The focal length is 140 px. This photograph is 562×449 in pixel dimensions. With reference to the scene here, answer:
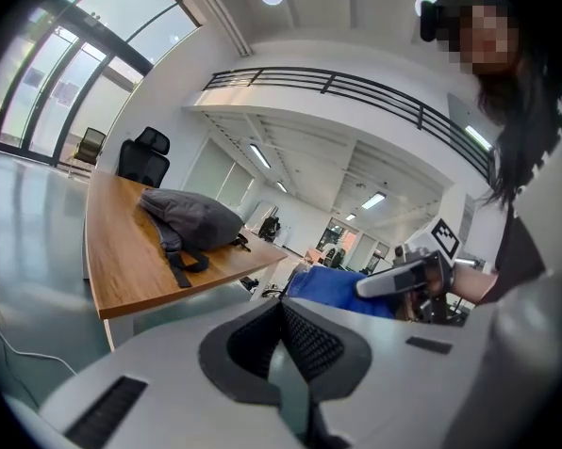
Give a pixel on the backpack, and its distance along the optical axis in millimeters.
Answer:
(191, 219), 388 millimeters

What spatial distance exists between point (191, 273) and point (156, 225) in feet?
0.84

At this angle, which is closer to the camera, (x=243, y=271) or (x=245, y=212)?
(x=243, y=271)

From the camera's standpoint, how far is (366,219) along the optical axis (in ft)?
15.25

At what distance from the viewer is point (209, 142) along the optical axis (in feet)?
12.17

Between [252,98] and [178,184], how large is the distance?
309.2cm

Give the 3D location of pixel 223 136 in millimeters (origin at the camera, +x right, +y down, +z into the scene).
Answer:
(-1777, -2793, 3875)

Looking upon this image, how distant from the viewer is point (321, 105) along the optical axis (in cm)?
161.8

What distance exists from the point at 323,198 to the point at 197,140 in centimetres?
445.4

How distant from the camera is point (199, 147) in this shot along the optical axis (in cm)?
351.2

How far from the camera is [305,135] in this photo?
2.47 metres

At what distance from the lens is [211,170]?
428.9 centimetres

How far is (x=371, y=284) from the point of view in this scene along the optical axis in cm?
15.6

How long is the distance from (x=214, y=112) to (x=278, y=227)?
3946 mm

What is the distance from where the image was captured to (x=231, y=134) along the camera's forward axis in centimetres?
370.0

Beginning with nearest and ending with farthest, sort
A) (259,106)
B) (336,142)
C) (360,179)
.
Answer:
(259,106) → (336,142) → (360,179)

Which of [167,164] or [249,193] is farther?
[249,193]

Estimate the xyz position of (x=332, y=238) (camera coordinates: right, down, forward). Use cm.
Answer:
(177.0, 48.5, 473.5)
